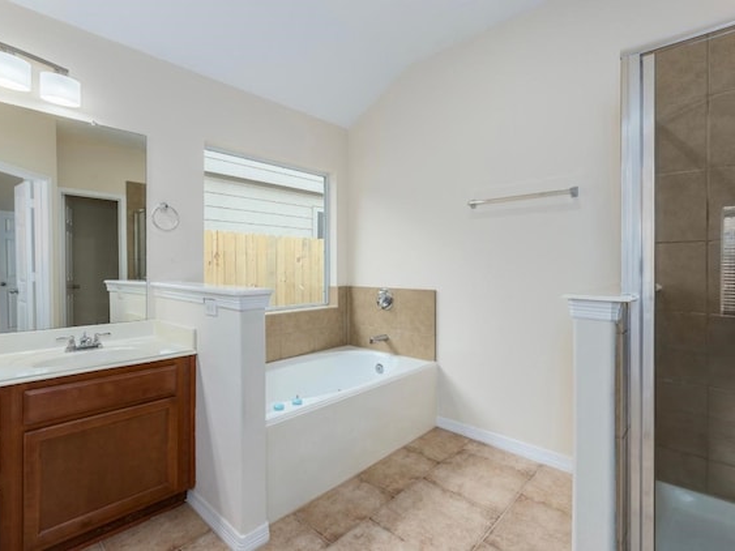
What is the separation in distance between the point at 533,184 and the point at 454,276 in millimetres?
768

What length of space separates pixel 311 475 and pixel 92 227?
176cm

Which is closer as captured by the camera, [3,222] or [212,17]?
[3,222]

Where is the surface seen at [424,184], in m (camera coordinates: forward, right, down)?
(3.14, 0.41, -0.65)

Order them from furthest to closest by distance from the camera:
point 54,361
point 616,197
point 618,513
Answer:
point 616,197, point 54,361, point 618,513

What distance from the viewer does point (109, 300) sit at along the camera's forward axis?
2350mm

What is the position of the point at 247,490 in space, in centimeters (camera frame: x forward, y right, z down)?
(185, -52, 92)

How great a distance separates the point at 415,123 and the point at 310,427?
222 centimetres

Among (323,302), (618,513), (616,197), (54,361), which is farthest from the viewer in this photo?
(323,302)

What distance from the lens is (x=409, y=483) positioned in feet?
7.82

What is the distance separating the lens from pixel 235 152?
2.95m

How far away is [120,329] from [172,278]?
15.8 inches

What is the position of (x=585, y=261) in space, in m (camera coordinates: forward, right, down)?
(2.44, 1.21, -0.08)

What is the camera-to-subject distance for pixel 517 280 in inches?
106

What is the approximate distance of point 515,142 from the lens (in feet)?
8.83

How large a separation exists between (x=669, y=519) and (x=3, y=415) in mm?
2638

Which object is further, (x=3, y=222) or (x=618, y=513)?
(x=3, y=222)

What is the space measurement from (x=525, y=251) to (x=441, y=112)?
114cm

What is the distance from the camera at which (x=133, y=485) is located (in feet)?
6.35

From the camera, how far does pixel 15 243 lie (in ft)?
6.72

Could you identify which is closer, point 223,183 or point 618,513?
point 618,513

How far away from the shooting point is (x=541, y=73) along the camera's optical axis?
2.59m

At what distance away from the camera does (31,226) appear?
82.6 inches
